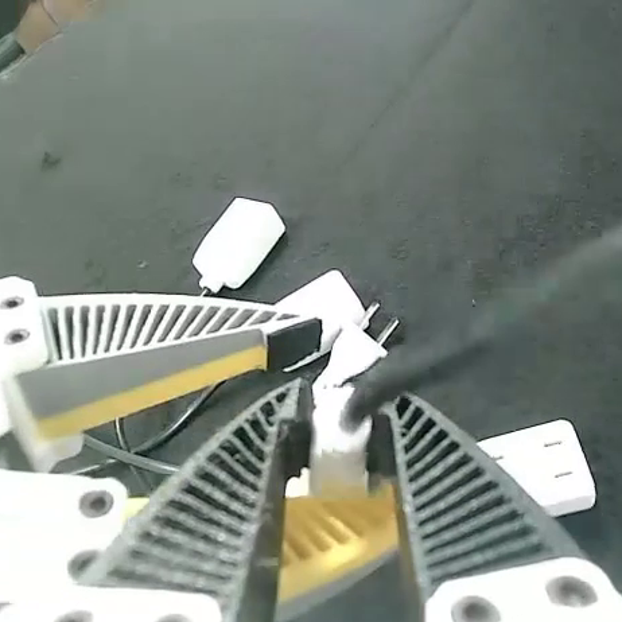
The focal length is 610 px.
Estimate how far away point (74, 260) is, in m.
0.39
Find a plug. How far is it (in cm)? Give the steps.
Position in the image: (244, 234)
Endpoints: (203, 287), (268, 204)
Size in pixels = √((268 − 203)² + (287 − 204)²) = 105 px
True size ≈ 5.8 cm
Distance from the camera = focal length × true size ÷ size in pixels = 610 × 5.8 ÷ 105 = 33.7 cm
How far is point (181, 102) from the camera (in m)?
0.46
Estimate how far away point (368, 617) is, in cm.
22.7
